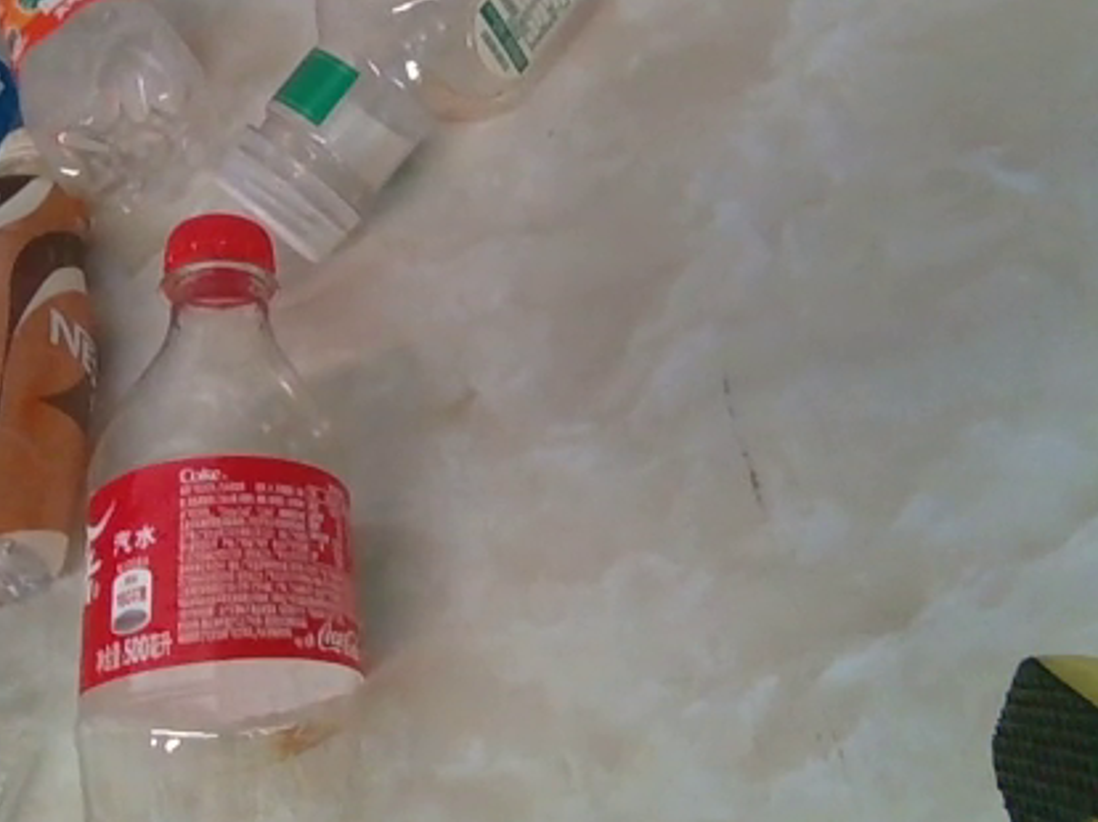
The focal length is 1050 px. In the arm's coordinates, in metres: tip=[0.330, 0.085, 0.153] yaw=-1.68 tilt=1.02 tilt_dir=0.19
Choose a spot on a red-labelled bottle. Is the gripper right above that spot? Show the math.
Red-labelled bottle: at (226, 574)
Spot straight below the gripper: (797, 803)
Offset right in the picture ≈ -0.101 m
Offset up in the picture ≈ 0.044 m
Picture right, in the arm's axes = (cos(yaw), sin(yaw)) = (cos(-1.68), sin(-1.68)) = (-0.109, -0.994)
Picture up, in the arm's axes = (-sin(yaw), cos(yaw)) = (0.994, -0.109)
Move = offset right · picture right + offset up · picture up = -0.101 · (-0.109, -0.994) + 0.044 · (0.994, -0.109) = (0.055, 0.096) m
Goal = tip + move = (0.330, 0.085) + (0.055, 0.096) = (0.385, 0.181) m
Distance to move = √(0.055² + 0.096²) = 0.111 m
Lined up (within 0.02 m)? 0.111 ≥ 0.02, so no
